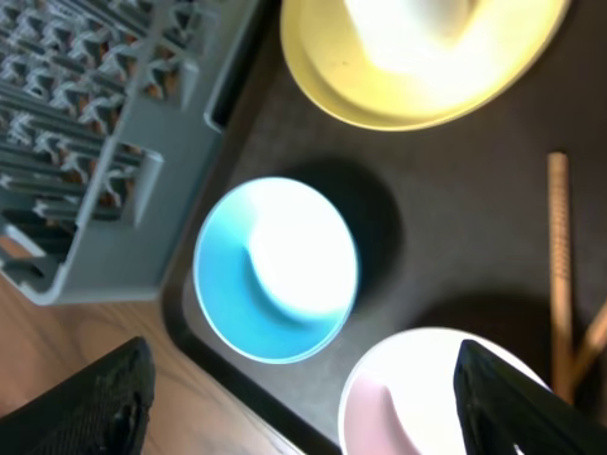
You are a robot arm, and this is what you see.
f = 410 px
Q: Along the image's horizontal axis, which side of the thin wooden chopstick near <557, 162> do the jaws fall on?
A: left
Q: Down or up: in the picture, where is the white cup near <410, 29> compared with the light blue bowl near <275, 260>?
A: up
Q: Is 0.22m forward too short, in the sense that the gripper's fingertips would stop short of the thin wooden chopstick near <557, 162>?
A: No
Q: Holding the gripper in place, would the light blue bowl near <275, 260> need a rightward shift to come in line with it?
A: Yes
Q: Relative to the white cup near <410, 29>, is the thin wooden chopstick near <557, 162> up or down in the image?
A: down
Q: Would the gripper be moving toward the white cup near <410, 29> if it shifted to the right?
A: Yes
Q: With a forward move of 0.29m, do the fingertips end up short of where they'd be level with the white cup near <410, 29>?
A: No
